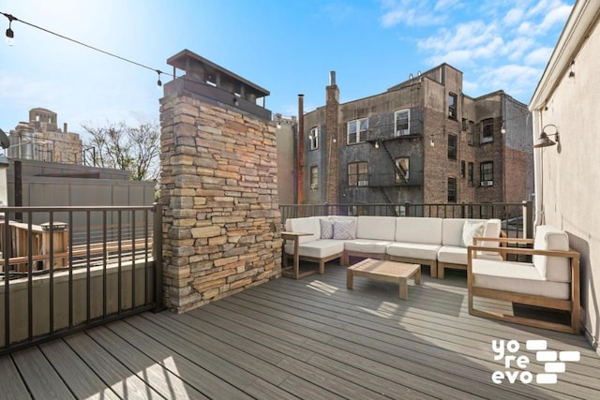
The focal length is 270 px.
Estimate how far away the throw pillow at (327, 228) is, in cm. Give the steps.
Endpoints: (326, 217), (327, 239)
Physical size ≈ 41.9 cm
Apparent size = √((327 - 326)² + (239 - 217)²) = 22 px
Distance = focal length · physical size / apparent size = 270 · 41.9 / 22 = 514.2 cm
